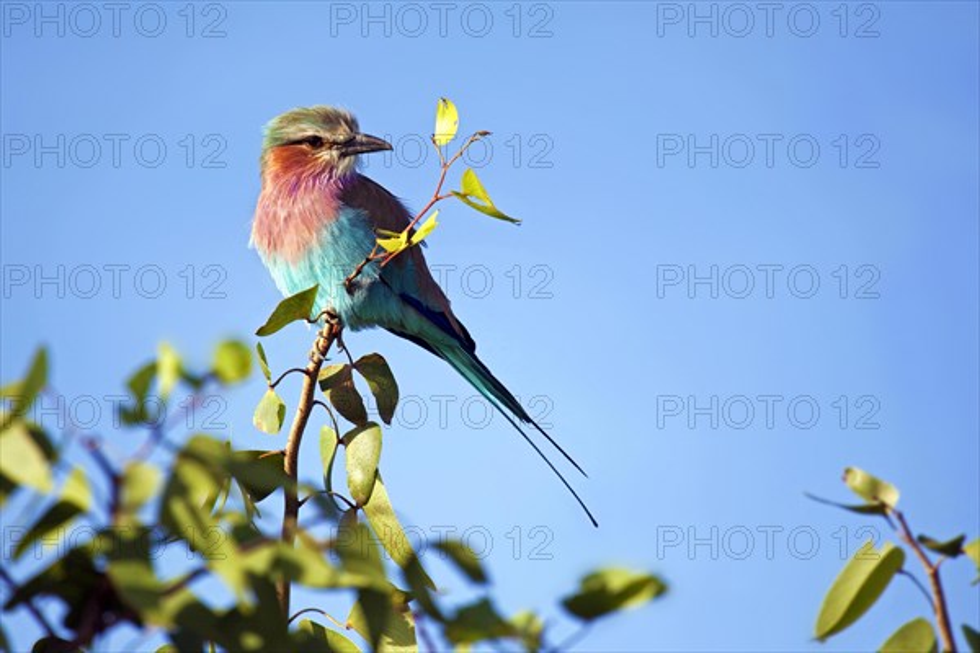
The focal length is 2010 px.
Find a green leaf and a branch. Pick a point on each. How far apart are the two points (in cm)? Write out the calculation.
Green leaf: pixel (391, 531), depth ≈ 125.9 cm
Branch: pixel (296, 439), depth ≈ 121.6 cm
Difference in the image plane ≈ 8.1 cm
Depth difference = 125.9 − 121.6 = 4.3 cm
Distance = √(difference in the image plane² + depth difference²) = √(8.1² + 4.3²) = 9.2 cm
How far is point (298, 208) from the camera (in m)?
1.885
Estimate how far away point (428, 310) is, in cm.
185.8
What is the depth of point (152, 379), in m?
0.943
